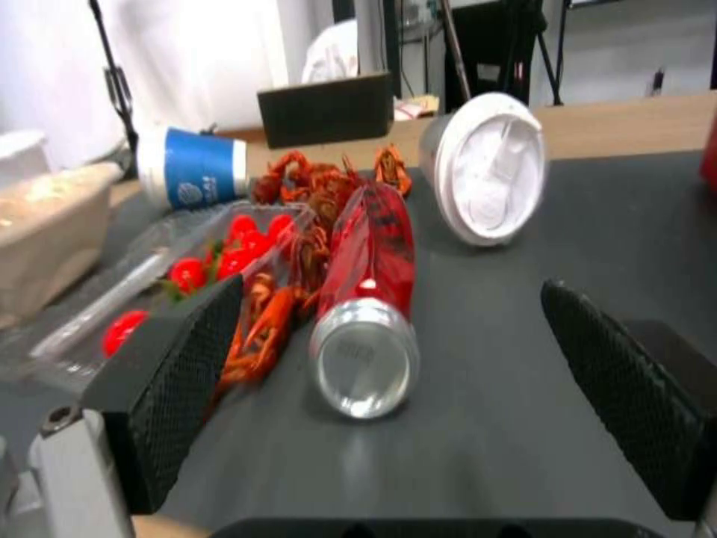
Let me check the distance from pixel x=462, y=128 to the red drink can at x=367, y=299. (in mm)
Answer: 158
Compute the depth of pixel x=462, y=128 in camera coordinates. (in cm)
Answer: 27.4
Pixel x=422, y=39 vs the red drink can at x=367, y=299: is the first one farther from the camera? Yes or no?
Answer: yes
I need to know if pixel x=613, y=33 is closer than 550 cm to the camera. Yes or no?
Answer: yes
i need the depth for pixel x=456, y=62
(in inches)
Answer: 96.5
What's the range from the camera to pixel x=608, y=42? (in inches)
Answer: 90.6
